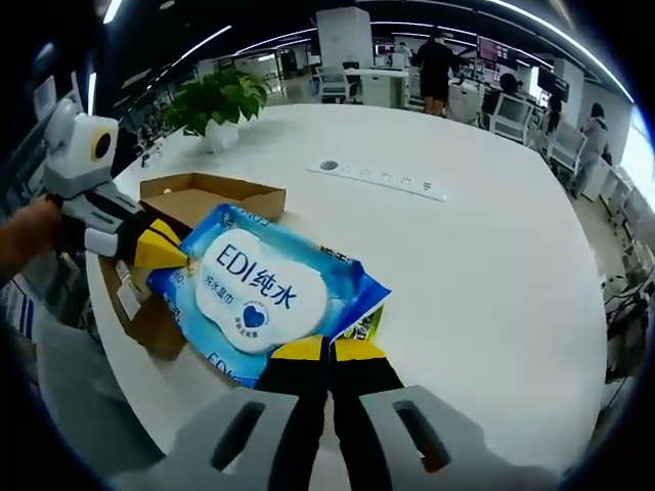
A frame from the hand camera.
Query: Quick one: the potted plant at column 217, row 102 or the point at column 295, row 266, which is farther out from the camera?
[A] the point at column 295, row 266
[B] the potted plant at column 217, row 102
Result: B
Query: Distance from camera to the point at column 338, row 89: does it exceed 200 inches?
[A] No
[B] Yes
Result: A
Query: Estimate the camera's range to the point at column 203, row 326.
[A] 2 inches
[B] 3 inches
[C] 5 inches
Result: C
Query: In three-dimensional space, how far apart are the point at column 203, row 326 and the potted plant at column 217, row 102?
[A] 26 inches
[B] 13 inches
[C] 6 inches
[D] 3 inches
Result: A
